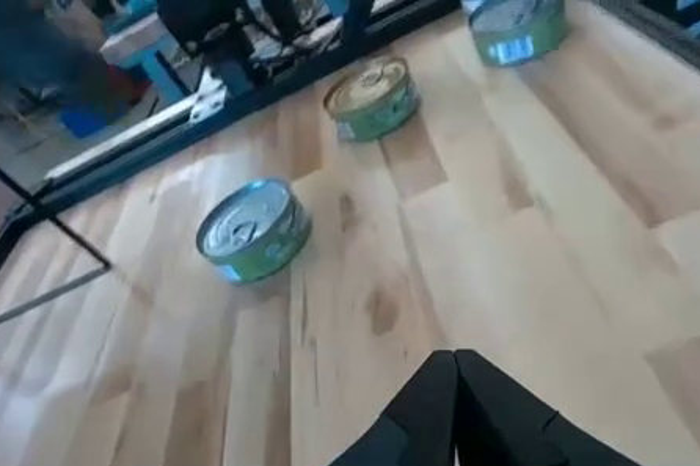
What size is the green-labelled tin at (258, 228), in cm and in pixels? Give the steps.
Real size ~ 7.6 cm
Endpoints: (212, 261), (297, 202)
Size in pixels = sqrt((297 - 212)**2 + (261 - 202)**2) = 103 px
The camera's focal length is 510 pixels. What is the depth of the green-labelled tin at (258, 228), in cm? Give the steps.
Depth = focal length * real size / size in pixels = 510 * 7.6 / 103 = 37.6 cm
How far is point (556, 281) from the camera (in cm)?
27.3
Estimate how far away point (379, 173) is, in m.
0.41
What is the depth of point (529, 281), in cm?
28.0
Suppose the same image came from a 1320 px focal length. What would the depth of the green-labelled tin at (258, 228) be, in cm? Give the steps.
Depth = focal length * real size / size in pixels = 1320 * 7.6 / 103 = 97.4 cm
